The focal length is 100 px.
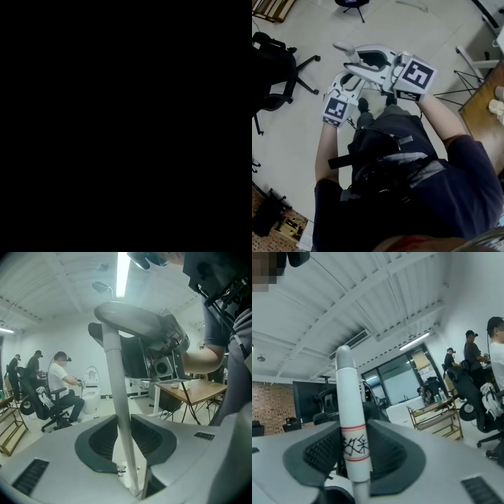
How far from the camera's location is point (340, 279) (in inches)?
42.94

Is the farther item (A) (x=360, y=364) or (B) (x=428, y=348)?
(A) (x=360, y=364)

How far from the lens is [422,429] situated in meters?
1.384

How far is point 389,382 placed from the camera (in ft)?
15.637

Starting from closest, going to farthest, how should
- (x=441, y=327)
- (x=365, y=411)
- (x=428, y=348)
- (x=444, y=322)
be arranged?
(x=365, y=411) → (x=444, y=322) → (x=441, y=327) → (x=428, y=348)

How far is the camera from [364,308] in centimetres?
187.8

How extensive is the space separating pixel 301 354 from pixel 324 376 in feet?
4.461

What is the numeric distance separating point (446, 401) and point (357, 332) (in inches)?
98.86

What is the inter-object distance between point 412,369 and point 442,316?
2364 millimetres

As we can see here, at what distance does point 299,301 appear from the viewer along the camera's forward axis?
1074 mm

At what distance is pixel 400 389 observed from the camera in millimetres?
4602

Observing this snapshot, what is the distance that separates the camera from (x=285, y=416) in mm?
2338

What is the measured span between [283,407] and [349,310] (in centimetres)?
359.4

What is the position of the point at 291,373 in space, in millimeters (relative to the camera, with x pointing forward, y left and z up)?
(2837, 3166, 126)

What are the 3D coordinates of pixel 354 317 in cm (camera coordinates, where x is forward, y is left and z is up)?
(199.9, 47.8, 138.8)

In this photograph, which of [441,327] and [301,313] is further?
[441,327]

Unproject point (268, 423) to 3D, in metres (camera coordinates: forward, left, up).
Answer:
(1.776, 3.116, -1.475)

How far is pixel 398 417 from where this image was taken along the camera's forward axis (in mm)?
3767

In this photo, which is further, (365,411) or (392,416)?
(392,416)

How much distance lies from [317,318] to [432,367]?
4.446 meters

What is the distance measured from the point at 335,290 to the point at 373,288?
70.9 cm

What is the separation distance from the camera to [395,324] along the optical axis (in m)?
2.848

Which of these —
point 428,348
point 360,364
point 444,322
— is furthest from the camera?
point 360,364
